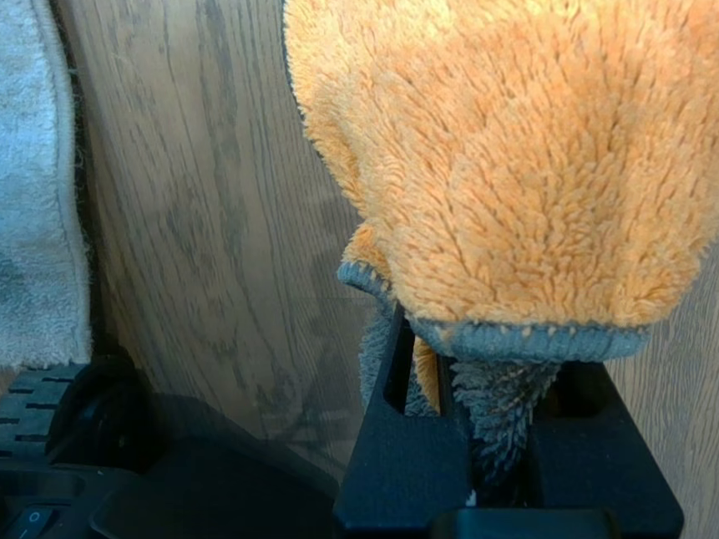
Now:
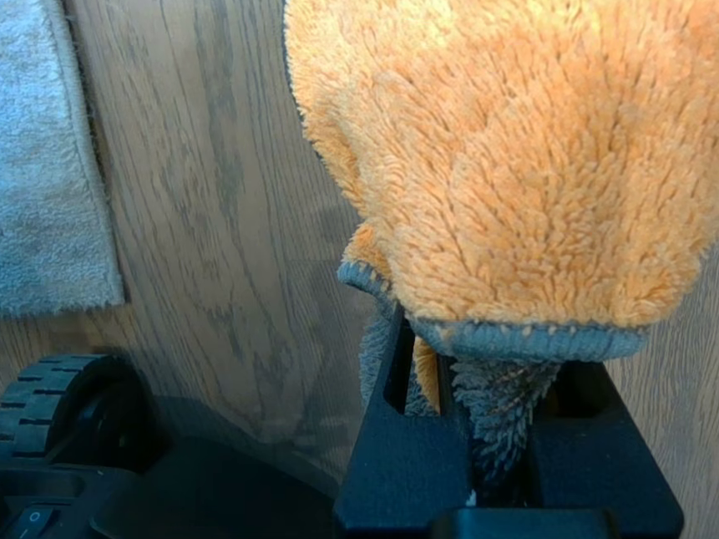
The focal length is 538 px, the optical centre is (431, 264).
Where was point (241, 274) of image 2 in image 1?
[245, 311]
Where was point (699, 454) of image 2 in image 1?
[691, 481]
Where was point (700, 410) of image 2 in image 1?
[691, 440]
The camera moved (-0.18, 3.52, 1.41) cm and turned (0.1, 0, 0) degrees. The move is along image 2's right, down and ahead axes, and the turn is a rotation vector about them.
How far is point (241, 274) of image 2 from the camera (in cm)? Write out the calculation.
Same point in image 1: (245, 311)
Lens distortion: small
Without the rotation = (245, 311) rotated by (-0.1, 0, 0) degrees = (245, 312)
Disparity in y = 312 - 274 = 38 px
Pixels from centre = 312 - 264 = 48 px
Depth = (focal length * move down - pixels from centre * move ahead) / disparity = (538 * 3.52 - 48 * 1.41) / 38 = (1893.76 - 67.68) / 38 = 1826.08 / 38 = 48.1 cm
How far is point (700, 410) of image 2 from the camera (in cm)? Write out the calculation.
Same point in image 1: (691, 440)
Lens distortion: small
Without the rotation = (691, 440) rotated by (-0.1, 0, 0) degrees = (691, 441)
Disparity in y = 441 - 410 = 31 px
Pixels from centre = 441 - 264 = 177 px
Depth = (focal length * move down - pixels from centre * move ahead) / disparity = (538 * 3.52 - 177 * 1.41) / 31 = (1893.76 - 249.57) / 31 = 1644.19 / 31 = 53.0 cm
